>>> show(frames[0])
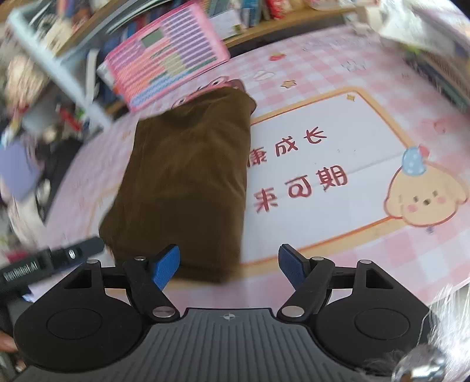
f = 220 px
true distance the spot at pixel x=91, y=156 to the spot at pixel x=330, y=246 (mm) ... 659
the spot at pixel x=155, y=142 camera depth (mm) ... 280
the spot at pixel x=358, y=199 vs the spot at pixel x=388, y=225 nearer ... spot at pixel x=388, y=225
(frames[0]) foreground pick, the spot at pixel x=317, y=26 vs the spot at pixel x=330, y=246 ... spot at pixel x=330, y=246
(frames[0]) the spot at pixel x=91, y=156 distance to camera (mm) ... 568
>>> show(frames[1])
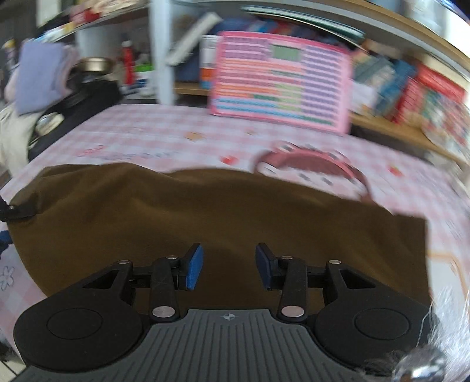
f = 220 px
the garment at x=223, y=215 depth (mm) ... 223
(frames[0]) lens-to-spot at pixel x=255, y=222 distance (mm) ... 212
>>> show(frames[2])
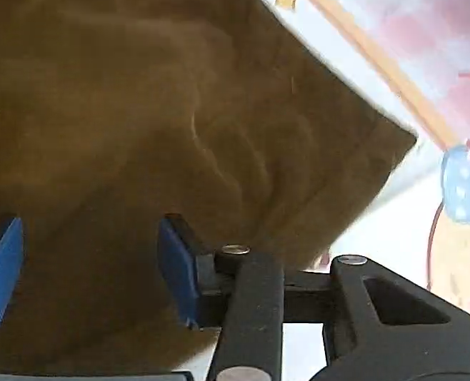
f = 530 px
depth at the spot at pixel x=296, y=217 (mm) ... 168
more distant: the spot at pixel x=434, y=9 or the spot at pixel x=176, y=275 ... spot at pixel x=434, y=9
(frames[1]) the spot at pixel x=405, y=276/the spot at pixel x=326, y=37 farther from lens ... spot at pixel x=326, y=37
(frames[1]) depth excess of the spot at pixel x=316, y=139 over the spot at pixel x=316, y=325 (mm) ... 360
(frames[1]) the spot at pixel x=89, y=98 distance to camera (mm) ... 494
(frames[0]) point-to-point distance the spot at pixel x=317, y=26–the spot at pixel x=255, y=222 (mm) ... 593
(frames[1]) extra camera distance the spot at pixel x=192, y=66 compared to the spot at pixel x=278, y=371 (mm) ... 494
